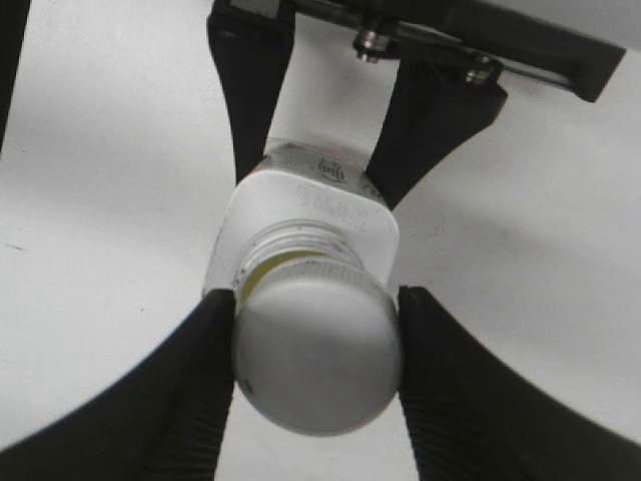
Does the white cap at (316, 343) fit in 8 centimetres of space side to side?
Yes
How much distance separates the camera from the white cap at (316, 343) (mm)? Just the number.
109
